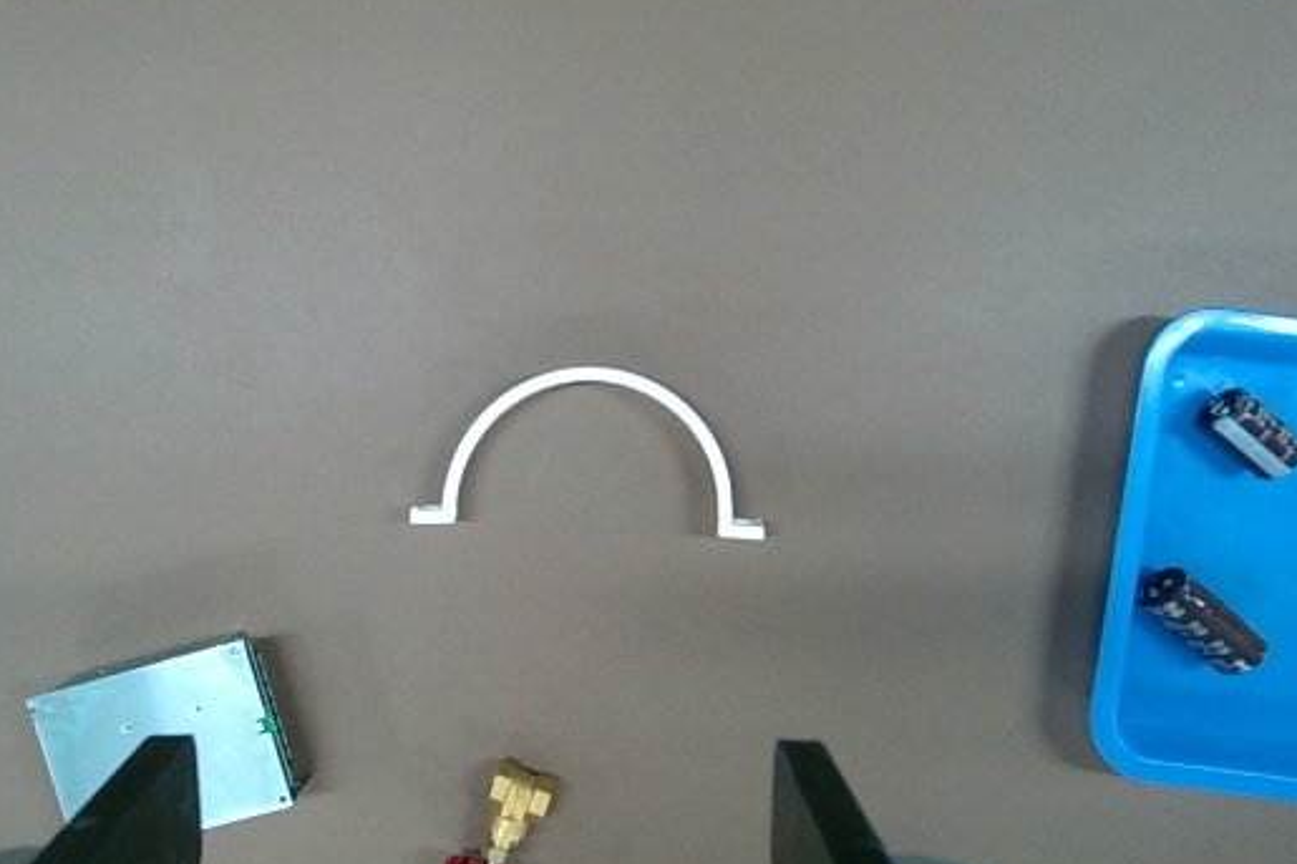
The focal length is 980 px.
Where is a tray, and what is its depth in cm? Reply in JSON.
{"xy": [1263, 540], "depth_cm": 55.8}
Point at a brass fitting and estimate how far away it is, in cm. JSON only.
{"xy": [520, 792], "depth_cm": 55.5}
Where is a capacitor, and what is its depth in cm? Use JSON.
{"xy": [1189, 613], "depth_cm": 53.2}
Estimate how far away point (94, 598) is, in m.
0.576
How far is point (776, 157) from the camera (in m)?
0.554
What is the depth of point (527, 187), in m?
0.558
